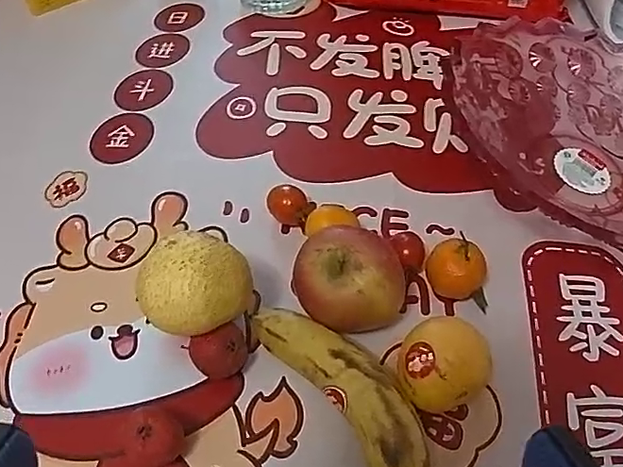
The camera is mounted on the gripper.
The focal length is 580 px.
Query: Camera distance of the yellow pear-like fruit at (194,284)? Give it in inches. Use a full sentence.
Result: The z-distance from the camera to the yellow pear-like fruit at (194,284) is 12.0 in.
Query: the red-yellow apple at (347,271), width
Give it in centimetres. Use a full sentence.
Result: The red-yellow apple at (347,271) has a width of 6.5 cm.
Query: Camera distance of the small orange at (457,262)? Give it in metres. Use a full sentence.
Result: In this image, the depth of the small orange at (457,262) is roughly 0.348 m.
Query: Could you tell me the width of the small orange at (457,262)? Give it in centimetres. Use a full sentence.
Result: The true width of the small orange at (457,262) is 4.0 cm.
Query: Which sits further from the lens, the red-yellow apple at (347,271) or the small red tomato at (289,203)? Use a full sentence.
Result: Of the small red tomato at (289,203) and the red-yellow apple at (347,271), the one farther from the camera is the small red tomato.
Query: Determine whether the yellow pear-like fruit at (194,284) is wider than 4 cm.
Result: Yes.
